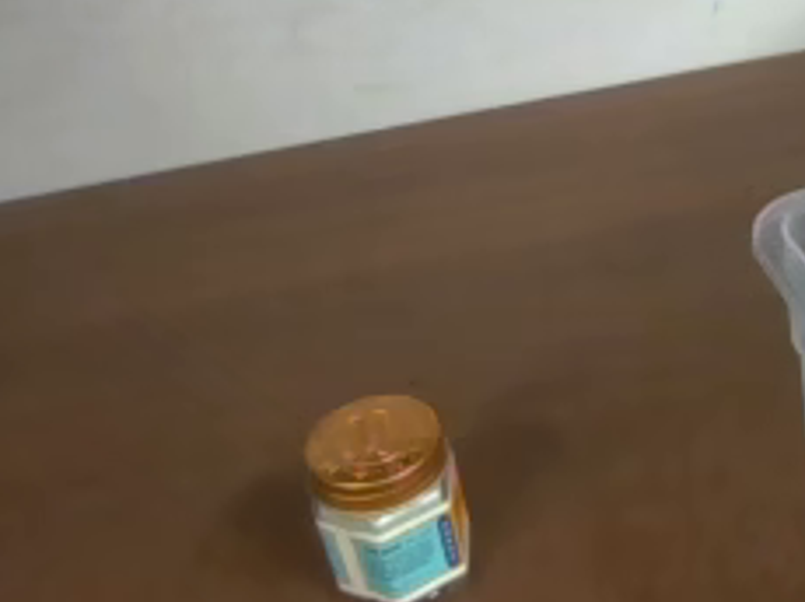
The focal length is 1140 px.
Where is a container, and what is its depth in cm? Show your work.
Pixel: (376, 449)
Endpoints: (315, 519), (455, 486)
Size in the image = sqrt((455 - 315)**2 + (519 - 486)**2) = 144 px
Real size ~ 4.0 cm
Distance from the camera = focal length * real size / size in the image = 1140 * 4.0 / 144 = 31.7 cm
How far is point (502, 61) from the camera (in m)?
0.624
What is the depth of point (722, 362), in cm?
41.0
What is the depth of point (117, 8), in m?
0.591
